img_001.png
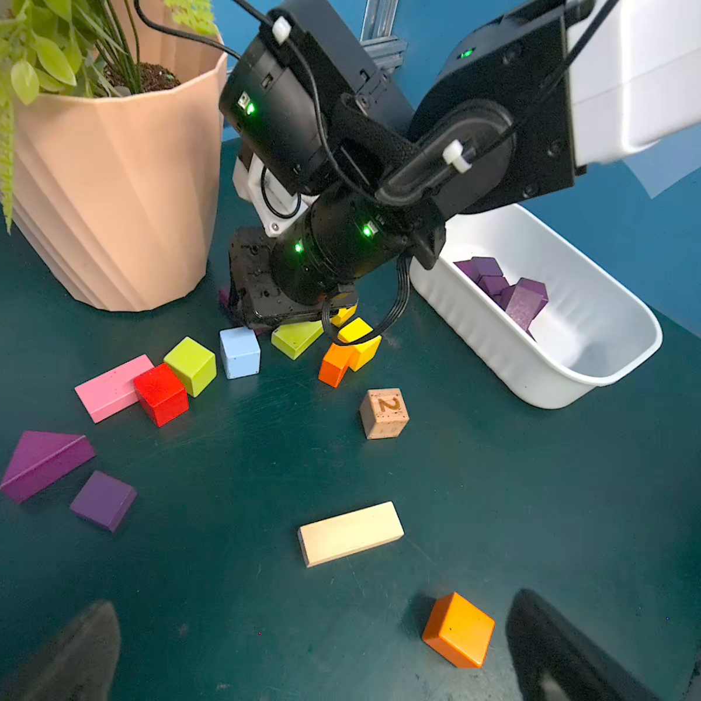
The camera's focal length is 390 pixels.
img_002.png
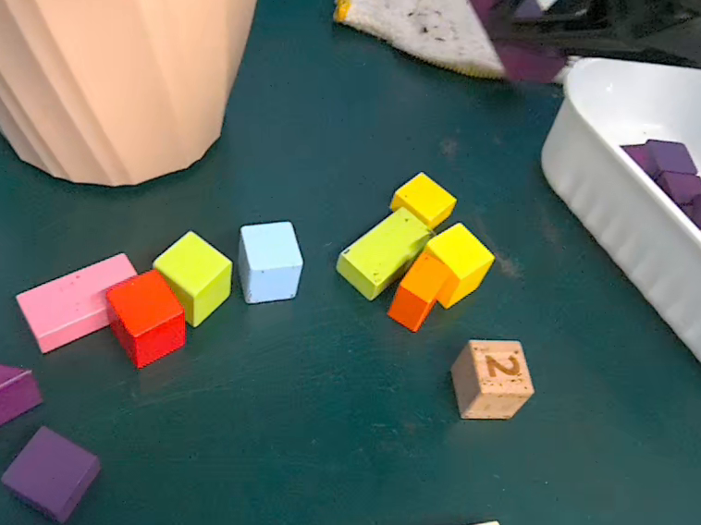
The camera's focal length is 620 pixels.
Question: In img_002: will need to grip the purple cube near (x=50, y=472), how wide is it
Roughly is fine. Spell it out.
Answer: Three centimetres.

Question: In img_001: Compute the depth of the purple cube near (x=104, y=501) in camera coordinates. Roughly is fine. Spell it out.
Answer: Twenty-seven centimetres.

